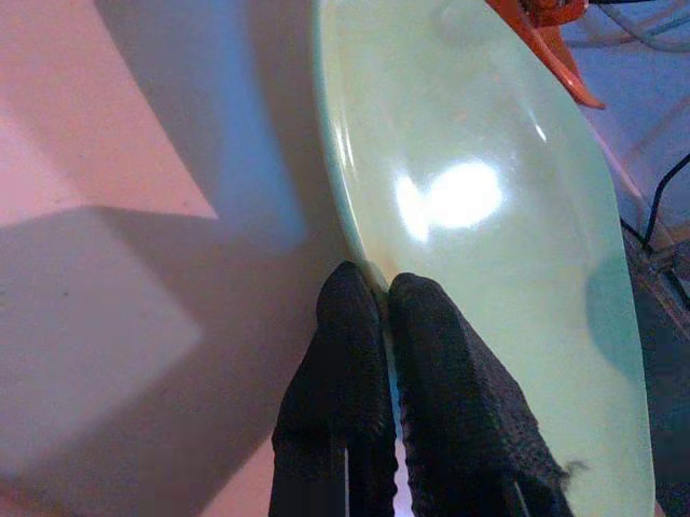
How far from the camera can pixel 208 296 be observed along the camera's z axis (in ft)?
0.298

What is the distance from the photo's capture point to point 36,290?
0.072 metres

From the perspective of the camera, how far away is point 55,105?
8.6 cm

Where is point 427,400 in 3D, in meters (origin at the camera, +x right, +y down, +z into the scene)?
(0.012, 0.020, 0.064)

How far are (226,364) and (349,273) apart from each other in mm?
31

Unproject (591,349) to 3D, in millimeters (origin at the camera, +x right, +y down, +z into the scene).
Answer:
(110, 39, 195)

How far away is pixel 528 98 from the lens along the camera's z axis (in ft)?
0.635

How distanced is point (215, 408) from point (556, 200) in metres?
0.183

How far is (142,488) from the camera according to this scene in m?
0.071

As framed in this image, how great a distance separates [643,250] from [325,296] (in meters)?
0.584

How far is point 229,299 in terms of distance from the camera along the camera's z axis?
3.67 inches

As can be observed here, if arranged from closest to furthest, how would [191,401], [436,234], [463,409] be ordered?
[463,409] < [191,401] < [436,234]

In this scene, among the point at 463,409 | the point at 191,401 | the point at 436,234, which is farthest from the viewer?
the point at 436,234

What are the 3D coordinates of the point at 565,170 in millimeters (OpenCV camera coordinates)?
(106, -45, 209)

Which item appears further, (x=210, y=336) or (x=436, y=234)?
(x=436, y=234)

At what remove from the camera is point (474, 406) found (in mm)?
61

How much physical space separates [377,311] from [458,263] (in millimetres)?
67

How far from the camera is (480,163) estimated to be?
16.6 centimetres

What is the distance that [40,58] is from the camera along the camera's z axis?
87mm

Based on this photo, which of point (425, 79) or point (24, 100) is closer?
point (24, 100)

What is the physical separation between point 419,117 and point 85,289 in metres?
0.109
